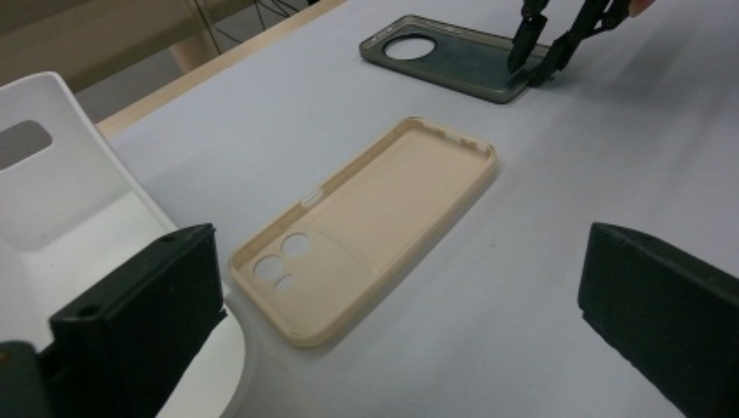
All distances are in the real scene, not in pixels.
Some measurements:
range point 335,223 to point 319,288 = 5 cm
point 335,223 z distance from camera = 24 cm
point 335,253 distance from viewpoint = 22 cm
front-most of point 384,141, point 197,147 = point 384,141
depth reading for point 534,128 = 27 cm
